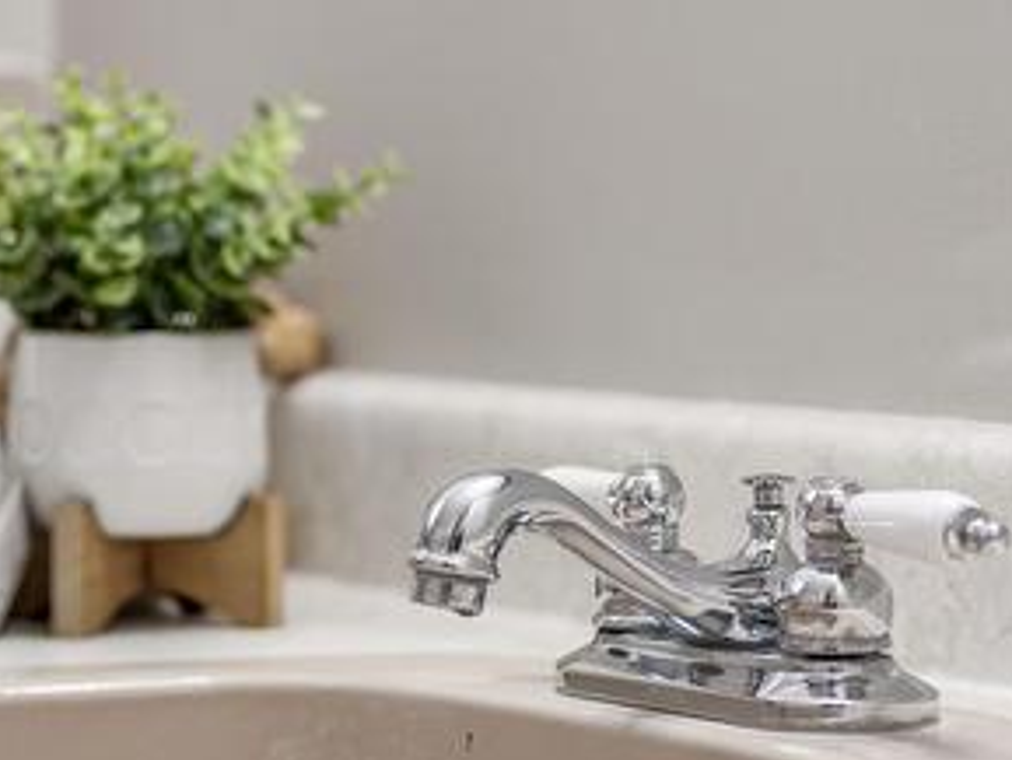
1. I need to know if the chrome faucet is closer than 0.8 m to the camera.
no
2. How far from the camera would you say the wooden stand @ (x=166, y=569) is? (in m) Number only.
2.00
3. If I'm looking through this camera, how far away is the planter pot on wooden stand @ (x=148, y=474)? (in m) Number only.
1.97
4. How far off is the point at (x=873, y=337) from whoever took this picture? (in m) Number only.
1.86
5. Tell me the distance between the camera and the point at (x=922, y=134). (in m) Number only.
1.84
